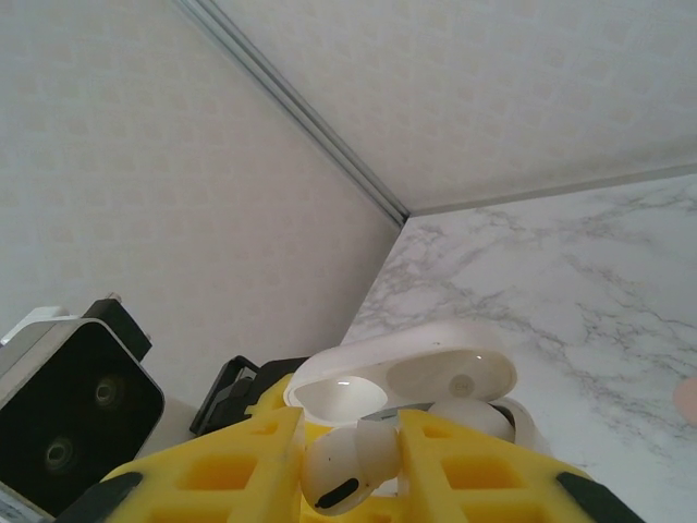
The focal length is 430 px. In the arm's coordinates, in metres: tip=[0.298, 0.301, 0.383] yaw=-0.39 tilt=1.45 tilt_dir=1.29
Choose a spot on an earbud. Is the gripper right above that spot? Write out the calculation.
Earbud: pixel (338, 463)
Spot straight below the gripper: (350, 428)
Offset right in the image ≈ -0.001 m
Offset up in the image ≈ -0.009 m
Image right, in the arm's axes = (cos(yaw), sin(yaw)) = (cos(-0.39), sin(-0.39)) = (0.925, -0.380)
Image up, in the arm's axes = (-sin(yaw), cos(yaw)) = (0.380, 0.925)
Move = offset right · image right + offset up · image up = -0.001 · (0.925, -0.380) + (-0.009) · (0.380, 0.925) = (-0.004, -0.008) m
Goal = tip + move = (0.298, 0.301) + (-0.004, -0.008) = (0.294, 0.293) m
Distance to move = √((-0.004)² + (-0.008)²) = 0.009 m
Lined up (within 0.02 m)? 0.009 < 0.02, so yes
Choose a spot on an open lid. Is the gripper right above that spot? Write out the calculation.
Open lid: pixel (413, 372)
Spot straight below the gripper: (350, 428)
Offset right in the image ≈ 0.015 m
Offset up in the image ≈ 0.011 m
Image right, in the arm's axes = (cos(yaw), sin(yaw)) = (cos(-0.39), sin(-0.39)) = (0.925, -0.380)
Image up, in the arm's axes = (-sin(yaw), cos(yaw)) = (0.380, 0.925)
Move = offset right · image right + offset up · image up = 0.015 · (0.925, -0.380) + 0.011 · (0.380, 0.925) = (0.018, 0.004) m
Goal = tip + move = (0.298, 0.301) + (0.018, 0.004) = (0.316, 0.305) m
Distance to move = √(0.018² + 0.004²) = 0.018 m
Lined up (within 0.02 m)? 0.018 < 0.02, so yes
